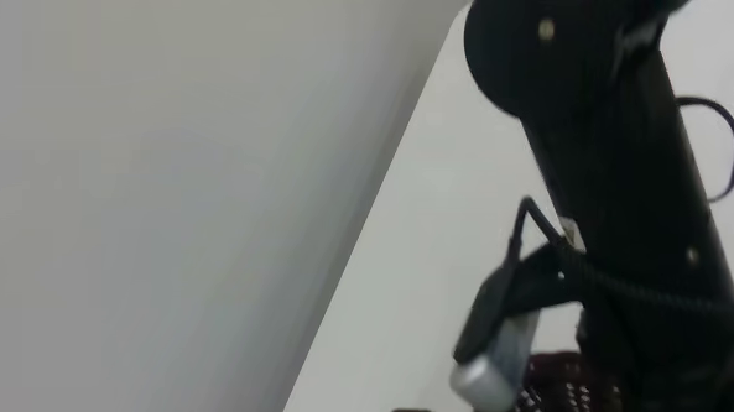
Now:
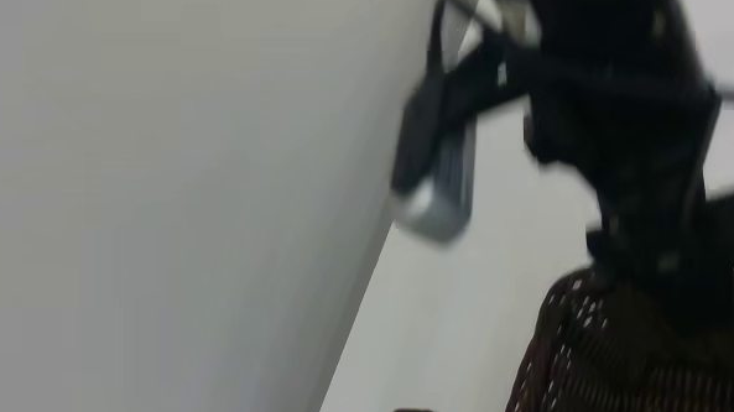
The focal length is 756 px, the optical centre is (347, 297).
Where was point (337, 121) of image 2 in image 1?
[275, 210]
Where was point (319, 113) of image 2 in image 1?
[259, 201]
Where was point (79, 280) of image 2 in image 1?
[1, 360]
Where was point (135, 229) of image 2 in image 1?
[64, 310]
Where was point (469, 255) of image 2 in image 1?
[400, 346]
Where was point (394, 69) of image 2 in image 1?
[333, 163]
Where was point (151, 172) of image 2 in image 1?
[85, 254]
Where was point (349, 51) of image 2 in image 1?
[290, 144]
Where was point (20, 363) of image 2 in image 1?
out of view
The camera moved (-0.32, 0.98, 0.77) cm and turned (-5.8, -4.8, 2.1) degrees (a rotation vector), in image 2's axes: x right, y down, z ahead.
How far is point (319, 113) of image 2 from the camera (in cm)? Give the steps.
Same point in image 1: (259, 201)
Lens distortion: small
With the camera's turn undone = (259, 201) rotated by (5.8, 4.8, -2.1) degrees = (317, 125)
Parallax in y = 125 - 113 = 12 px
Pixels from centre = 125 - 297 = -172 px
Depth = (focal length * move down - pixels from centre * move ahead) / parallax = (756 * 0.98 - (-172) * 0.77) / 12 = (740.88 - (-132.44)) / 12 = 873.32 / 12 = 72.8 cm
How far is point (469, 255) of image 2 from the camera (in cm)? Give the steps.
Same point in image 1: (400, 346)
Lens distortion: small
With the camera's turn undone = (400, 346) rotated by (5.8, 4.8, -2.1) degrees = (464, 266)
Parallax in y = 266 - 255 = 11 px
Pixels from centre = 266 - 297 = -31 px
Depth = (focal length * move down - pixels from centre * move ahead) / parallax = (756 * 0.98 - (-31) * 0.77) / 11 = (740.88 - (-23.87)) / 11 = 764.75 / 11 = 69.5 cm
